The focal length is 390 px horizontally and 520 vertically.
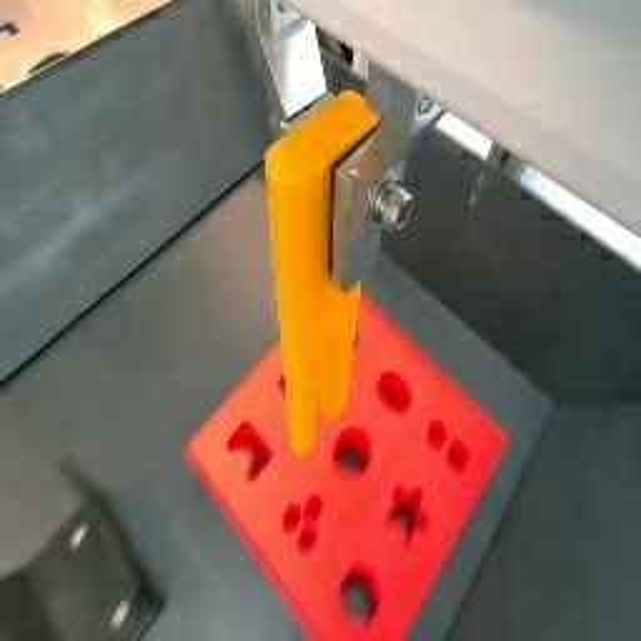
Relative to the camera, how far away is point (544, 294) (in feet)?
1.41

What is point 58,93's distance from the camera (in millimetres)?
495

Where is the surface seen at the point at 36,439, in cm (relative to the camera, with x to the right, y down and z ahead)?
(-31.5, 10.2, 44.0)

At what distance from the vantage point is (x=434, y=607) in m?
0.37

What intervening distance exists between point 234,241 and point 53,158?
0.24m

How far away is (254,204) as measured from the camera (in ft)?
1.98

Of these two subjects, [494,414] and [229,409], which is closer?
[229,409]

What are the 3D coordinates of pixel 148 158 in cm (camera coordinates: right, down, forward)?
(-23.1, -17.1, 54.8)

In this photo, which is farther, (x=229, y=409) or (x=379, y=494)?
(x=229, y=409)

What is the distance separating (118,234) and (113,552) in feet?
1.05

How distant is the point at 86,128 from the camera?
1.672ft

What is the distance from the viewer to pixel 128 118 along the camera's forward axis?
0.54 meters

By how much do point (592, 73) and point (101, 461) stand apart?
48.6cm

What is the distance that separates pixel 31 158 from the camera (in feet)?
1.57

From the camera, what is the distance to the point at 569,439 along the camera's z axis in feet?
1.38

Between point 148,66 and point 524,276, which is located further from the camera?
point 148,66

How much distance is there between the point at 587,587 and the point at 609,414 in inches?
6.23

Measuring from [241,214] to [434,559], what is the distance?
1.417 ft

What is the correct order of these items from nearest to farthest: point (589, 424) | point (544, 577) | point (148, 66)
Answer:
1. point (544, 577)
2. point (589, 424)
3. point (148, 66)

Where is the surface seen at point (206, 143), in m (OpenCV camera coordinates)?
(-0.162, -0.202, 0.592)

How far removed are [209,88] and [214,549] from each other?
48.8 cm

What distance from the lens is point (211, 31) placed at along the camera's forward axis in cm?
59.8

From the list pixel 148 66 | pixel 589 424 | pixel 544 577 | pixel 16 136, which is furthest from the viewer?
pixel 148 66
